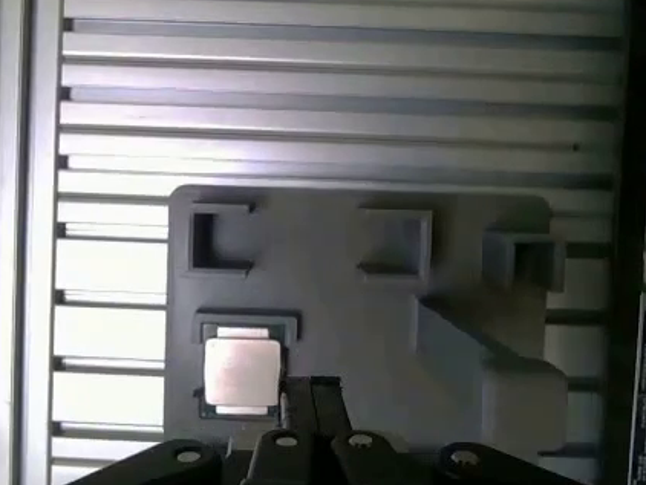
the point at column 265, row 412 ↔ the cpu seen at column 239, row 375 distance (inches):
1.0
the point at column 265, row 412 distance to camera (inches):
13.4
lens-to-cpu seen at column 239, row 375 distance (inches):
13.1
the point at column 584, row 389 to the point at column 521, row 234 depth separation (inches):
2.1
